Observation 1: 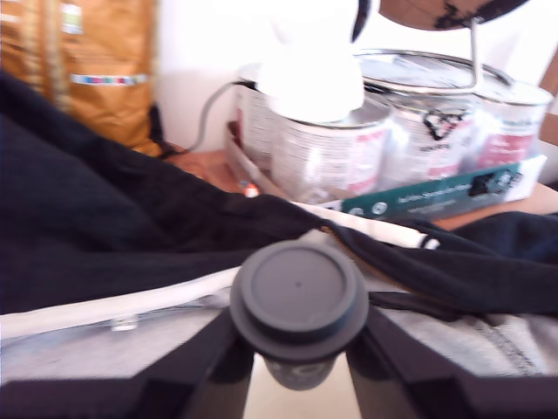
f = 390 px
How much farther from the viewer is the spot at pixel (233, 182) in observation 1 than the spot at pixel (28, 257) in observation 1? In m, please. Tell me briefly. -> Roughly 0.212 meters farther from the camera.
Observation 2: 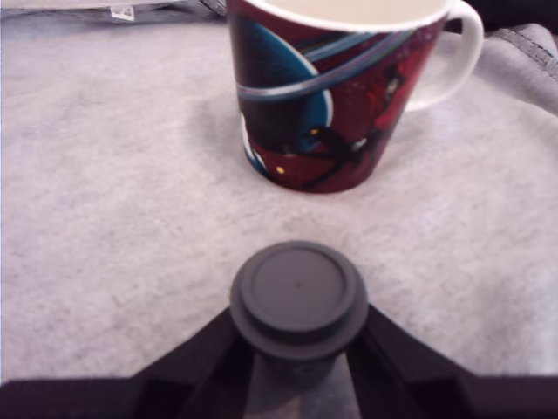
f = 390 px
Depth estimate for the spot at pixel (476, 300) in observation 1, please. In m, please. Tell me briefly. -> It's 0.265 meters away.
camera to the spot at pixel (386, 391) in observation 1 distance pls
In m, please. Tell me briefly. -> 0.085 meters, roughly.
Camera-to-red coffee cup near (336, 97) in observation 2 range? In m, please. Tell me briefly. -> Estimated at 0.132 meters.
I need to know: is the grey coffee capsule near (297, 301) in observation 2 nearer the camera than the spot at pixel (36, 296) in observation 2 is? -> yes
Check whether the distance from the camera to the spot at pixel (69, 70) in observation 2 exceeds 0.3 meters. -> no
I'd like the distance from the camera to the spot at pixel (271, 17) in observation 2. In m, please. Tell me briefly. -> Estimated at 0.117 meters.
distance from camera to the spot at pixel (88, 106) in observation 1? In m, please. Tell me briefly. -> 0.333 meters from the camera.
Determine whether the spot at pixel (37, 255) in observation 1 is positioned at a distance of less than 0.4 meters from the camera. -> yes
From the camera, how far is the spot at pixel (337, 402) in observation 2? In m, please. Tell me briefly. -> It's roughly 0.118 meters from the lens.
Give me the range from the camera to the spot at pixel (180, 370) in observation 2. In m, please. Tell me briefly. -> Approximately 0.083 meters.
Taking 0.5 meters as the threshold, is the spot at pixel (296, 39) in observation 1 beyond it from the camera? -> no
